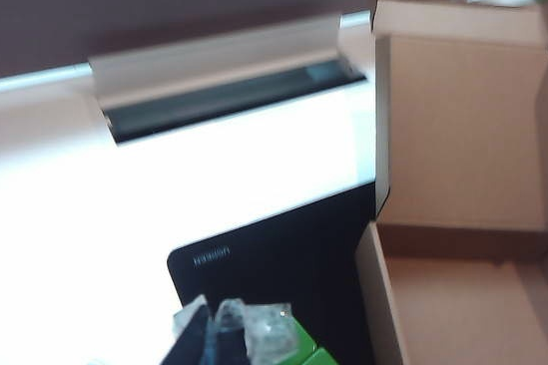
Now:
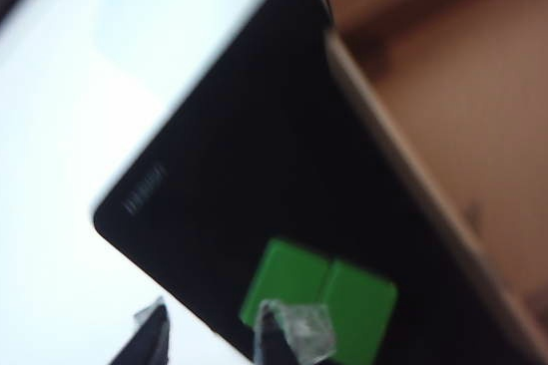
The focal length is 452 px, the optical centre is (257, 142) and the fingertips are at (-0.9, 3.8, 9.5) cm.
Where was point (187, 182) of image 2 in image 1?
[239, 266]
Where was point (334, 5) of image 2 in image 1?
[385, 207]
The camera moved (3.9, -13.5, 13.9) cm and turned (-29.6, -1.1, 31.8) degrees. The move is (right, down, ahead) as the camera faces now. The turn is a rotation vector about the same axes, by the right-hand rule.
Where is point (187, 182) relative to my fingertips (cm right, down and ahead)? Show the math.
In image 1: (239, 266)
Lens distortion: small
Corrected for the turn = (239, 266) rotated by (29.6, 1.1, -31.8) degrees = (251, 28)
Disparity in y = 28 − 182 = -154 px
Pixels from centre = 28 − 142 = -114 px
Depth = (focal length × move down − pixels from centre × move ahead) ÷ disparity = (452 × (-13.5) − (-114) × 13.9) ÷ (-154) = (-6102 − (-1584.6)) ÷ (-154) = -4517.4 ÷ (-154) = 29.3 cm
Right of the camera = (x − centre x) × depth ÷ focal length = (187 − 257) × 29.3 ÷ 452 = -4.5 cm
Down from the camera = (y − centre y) × depth ÷ focal length = (182 − 142) × 29.3 ÷ 452 = 2.6 cm
Offset = (right, down, depth) − fingertips = (-4.5, 2.6, 29.3) − (-0.9, 3.8, 9.5) = (-3.6, -1.2, 19.8) cm
Would the fingertips close on that exact spot? no
